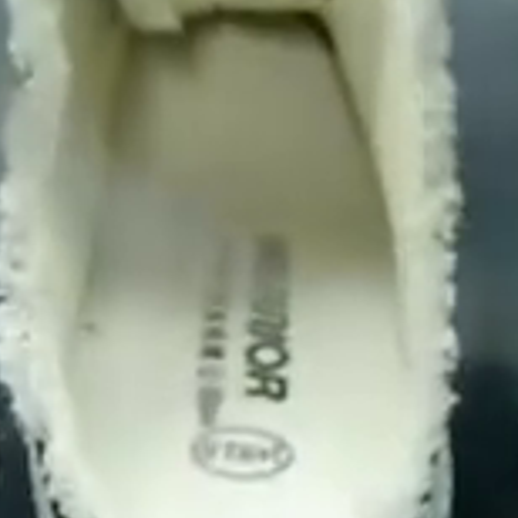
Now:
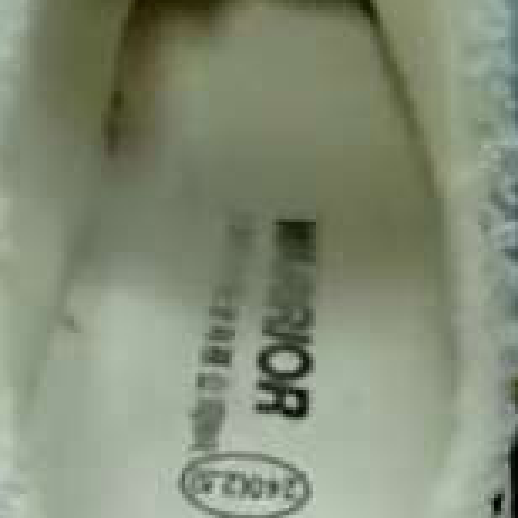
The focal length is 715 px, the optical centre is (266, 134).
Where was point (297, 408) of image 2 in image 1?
[279, 392]
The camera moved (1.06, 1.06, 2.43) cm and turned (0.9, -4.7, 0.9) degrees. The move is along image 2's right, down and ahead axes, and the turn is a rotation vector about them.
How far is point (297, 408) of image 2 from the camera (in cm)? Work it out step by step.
In image 1: (279, 392)
Lens distortion: too large to triangulate
Depth by eye ≈ 9.5 cm
